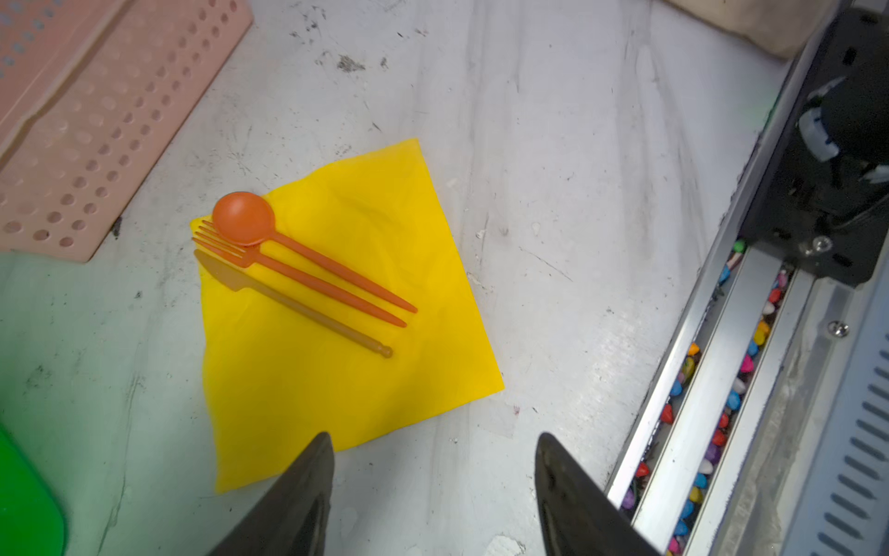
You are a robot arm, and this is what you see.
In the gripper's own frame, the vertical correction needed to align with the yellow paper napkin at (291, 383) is 7.8cm down.
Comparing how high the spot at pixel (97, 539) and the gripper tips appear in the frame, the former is lower.
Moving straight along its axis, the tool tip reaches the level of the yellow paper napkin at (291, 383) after 10.7cm.
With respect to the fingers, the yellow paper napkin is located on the left.
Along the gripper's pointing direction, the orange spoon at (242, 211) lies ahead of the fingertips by 17.8cm.
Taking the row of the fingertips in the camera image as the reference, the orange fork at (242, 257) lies above it.
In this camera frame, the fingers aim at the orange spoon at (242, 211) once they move up.
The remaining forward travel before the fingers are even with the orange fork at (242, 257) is 16.8cm.
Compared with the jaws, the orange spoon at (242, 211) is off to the left.
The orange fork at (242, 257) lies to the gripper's left.
